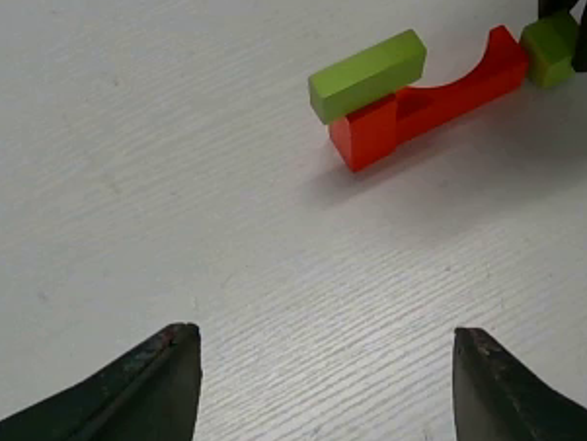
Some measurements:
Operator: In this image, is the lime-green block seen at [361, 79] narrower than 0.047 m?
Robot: yep
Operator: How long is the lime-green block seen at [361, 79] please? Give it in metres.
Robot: 0.052
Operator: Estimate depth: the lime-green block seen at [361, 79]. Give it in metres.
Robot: 0.317
